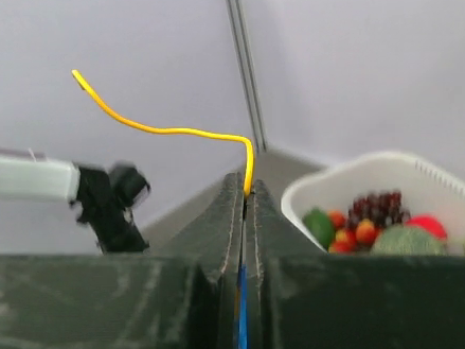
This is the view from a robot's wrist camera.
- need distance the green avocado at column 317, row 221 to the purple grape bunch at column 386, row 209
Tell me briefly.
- Looks like 14.2 centimeters.
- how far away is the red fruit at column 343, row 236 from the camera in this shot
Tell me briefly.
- Maybe 74.6 centimeters.
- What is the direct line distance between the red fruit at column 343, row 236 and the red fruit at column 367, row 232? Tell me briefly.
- It comes to 4.1 centimeters.
